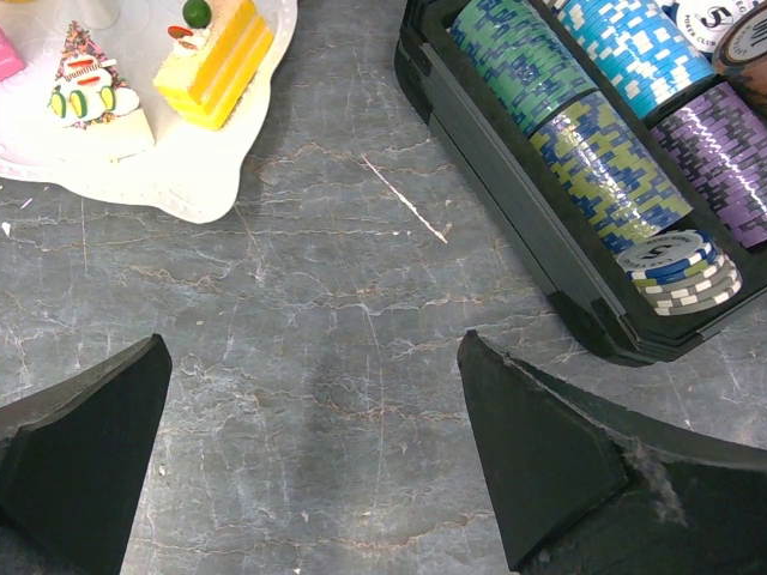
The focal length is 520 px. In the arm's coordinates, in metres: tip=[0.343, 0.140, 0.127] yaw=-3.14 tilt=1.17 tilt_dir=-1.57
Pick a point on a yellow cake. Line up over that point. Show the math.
Yellow cake: pixel (206, 72)
Going straight down, the gripper lands at: (315, 387)
Offset right in the image ≈ -0.056 m
Offset up in the image ≈ 0.154 m
Image right, in the arm's axes = (cos(yaw), sin(yaw)) = (cos(-3.14), sin(-3.14)) = (-1.000, -0.002)
Image up, in the arm's axes = (-sin(yaw), cos(yaw)) = (0.002, -1.000)
Move = offset right × image right + offset up × image up = -0.056 × (-1.000, -0.002) + 0.154 × (0.002, -1.000) = (0.056, -0.154) m
Target = tip + move = (0.343, 0.140) + (0.056, -0.154) = (0.399, -0.014) m
Distance to move = √(0.056² + (-0.154)²) = 0.164 m
Lined up to begin with (within 0.02 m)? 0.164 ≥ 0.02, so no
